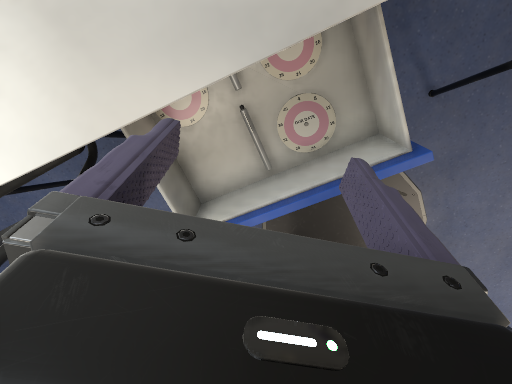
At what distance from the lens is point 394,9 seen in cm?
94.1

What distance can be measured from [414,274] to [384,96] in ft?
1.396

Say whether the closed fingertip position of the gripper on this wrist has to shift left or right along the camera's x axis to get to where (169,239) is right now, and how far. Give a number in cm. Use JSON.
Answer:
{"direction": "left", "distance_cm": 2.6}

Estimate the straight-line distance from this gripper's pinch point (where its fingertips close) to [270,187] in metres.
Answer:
0.331

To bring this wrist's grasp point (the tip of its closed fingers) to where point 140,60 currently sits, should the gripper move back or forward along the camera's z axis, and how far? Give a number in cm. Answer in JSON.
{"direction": "forward", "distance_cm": 15.5}

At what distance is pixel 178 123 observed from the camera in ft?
0.555

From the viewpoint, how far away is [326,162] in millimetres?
508

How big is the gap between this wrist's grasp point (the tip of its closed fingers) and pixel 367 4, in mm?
253

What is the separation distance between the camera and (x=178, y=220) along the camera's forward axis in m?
0.073

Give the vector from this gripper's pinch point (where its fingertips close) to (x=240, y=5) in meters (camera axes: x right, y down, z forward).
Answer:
(-0.023, -0.185, 0.129)

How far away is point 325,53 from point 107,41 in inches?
12.99

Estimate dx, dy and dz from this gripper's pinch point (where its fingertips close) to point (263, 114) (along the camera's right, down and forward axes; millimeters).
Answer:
(8, -119, 331)

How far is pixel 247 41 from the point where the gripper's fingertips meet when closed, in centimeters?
21.0

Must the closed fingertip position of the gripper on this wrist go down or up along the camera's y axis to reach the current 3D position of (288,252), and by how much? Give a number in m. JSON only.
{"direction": "down", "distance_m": 0.039}

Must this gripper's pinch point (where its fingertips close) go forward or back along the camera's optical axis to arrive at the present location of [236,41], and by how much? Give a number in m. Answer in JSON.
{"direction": "forward", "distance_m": 0.144}

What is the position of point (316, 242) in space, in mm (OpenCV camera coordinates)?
(17, 14, 77)

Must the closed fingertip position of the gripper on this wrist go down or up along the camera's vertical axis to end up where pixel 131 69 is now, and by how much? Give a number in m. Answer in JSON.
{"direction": "up", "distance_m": 0.127}

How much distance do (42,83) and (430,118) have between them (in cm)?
120.3

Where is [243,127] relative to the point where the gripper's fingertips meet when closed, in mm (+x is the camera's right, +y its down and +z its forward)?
(-29, -98, 342)

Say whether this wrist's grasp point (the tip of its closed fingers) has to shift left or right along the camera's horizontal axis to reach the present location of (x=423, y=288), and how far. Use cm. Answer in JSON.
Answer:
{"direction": "right", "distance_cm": 3.7}
